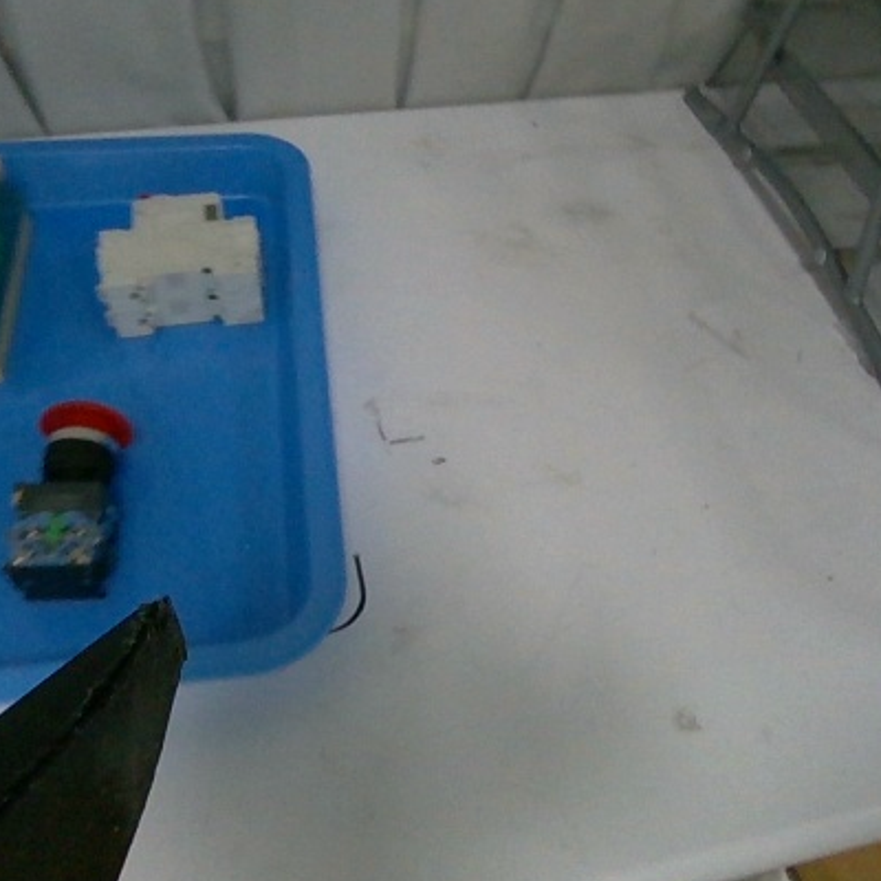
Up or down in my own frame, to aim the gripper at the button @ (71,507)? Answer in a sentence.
The gripper should go down.
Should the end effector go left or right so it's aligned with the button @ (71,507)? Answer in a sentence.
It's left for the button @ (71,507).
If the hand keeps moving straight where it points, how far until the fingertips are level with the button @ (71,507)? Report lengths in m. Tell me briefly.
Roughly 0.202 metres.
